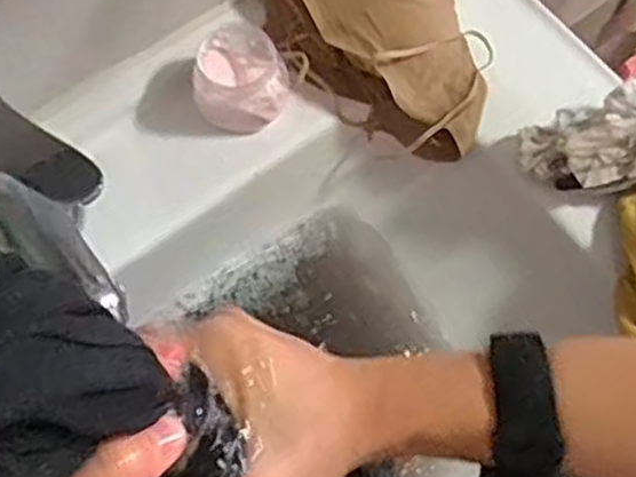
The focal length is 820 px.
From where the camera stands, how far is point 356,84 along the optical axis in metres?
0.605

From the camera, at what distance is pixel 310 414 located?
341mm

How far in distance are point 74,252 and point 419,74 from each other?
0.273m

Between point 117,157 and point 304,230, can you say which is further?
point 304,230

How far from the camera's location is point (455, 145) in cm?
59.5

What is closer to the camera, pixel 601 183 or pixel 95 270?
pixel 95 270

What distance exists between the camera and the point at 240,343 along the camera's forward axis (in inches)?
13.49

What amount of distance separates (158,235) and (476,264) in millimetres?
243

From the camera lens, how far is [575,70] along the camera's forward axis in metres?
0.620

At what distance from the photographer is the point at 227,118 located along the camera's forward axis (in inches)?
22.42

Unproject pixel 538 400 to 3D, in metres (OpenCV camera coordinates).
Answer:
(0.088, 0.065, 0.332)

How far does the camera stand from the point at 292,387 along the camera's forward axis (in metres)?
0.341

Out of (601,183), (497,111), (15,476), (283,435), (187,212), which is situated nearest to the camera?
(15,476)

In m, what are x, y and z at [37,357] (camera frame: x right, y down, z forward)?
(-0.078, 0.033, 0.233)

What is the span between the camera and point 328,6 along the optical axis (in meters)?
0.564

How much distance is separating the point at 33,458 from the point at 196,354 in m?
0.108

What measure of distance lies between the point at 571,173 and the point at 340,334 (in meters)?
0.217

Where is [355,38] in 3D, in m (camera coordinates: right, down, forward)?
(0.026, -0.139, 0.564)

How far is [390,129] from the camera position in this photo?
624mm

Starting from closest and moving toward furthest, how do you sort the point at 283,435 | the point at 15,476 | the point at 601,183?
the point at 15,476 < the point at 283,435 < the point at 601,183

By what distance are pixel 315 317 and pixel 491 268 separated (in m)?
0.142

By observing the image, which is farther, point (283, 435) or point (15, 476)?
point (283, 435)

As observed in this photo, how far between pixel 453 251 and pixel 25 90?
33.5 centimetres
